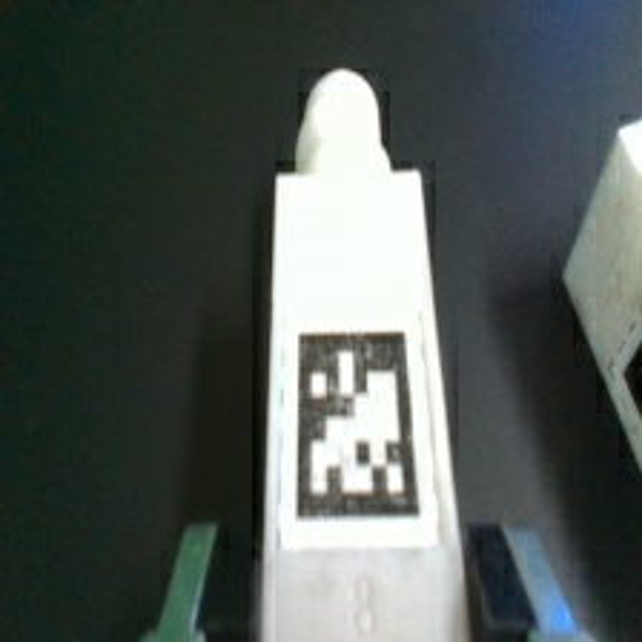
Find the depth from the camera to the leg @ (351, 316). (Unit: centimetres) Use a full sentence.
The leg @ (351, 316) has a depth from the camera of 8 cm.
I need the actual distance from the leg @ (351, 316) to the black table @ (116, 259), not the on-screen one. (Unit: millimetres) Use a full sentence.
As the crow flies, the leg @ (351, 316) to the black table @ (116, 259) is 81 mm.
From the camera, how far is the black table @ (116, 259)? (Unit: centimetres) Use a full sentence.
Along the camera's viewing axis, the black table @ (116, 259) is 13 cm out.
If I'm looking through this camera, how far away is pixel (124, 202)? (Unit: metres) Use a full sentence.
In camera coordinates, pixel (124, 202) has a depth of 0.13 m.
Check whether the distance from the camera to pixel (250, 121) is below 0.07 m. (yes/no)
No
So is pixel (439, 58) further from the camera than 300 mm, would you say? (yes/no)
No
